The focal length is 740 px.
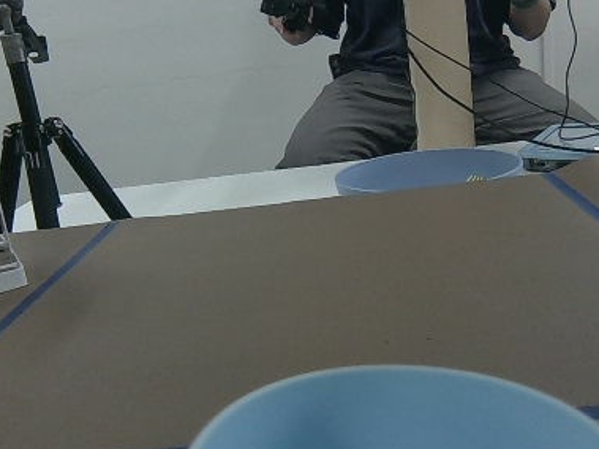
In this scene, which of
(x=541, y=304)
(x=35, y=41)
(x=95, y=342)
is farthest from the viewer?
(x=35, y=41)

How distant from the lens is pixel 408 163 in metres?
0.848

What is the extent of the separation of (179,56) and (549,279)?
87.94 inches

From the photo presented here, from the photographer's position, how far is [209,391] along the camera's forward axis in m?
0.351

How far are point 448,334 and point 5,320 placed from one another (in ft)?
0.941

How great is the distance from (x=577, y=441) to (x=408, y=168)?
0.697m

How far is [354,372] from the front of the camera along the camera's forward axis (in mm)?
191

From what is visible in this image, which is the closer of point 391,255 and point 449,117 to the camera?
point 391,255

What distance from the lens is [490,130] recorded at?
1.478 metres

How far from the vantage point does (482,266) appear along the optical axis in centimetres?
45.9

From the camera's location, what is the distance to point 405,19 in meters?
1.229

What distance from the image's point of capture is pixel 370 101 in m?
1.476

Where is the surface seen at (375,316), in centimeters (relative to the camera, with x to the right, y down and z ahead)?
(4.2, 5.2, 40.7)

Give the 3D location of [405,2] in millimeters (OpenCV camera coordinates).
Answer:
(177, -370, 1220)

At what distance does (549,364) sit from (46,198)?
0.633 m

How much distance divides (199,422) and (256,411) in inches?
6.04

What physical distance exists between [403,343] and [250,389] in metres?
0.081

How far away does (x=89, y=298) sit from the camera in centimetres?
50.2

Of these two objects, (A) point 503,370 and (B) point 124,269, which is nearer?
(A) point 503,370

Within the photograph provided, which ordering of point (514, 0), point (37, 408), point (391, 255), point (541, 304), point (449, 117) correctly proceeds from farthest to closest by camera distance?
point (514, 0), point (449, 117), point (391, 255), point (541, 304), point (37, 408)

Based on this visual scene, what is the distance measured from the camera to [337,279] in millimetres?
473

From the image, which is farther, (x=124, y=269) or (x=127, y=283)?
(x=124, y=269)

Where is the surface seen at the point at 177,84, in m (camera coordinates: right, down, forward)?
(-0.412, -0.475, 2.531)
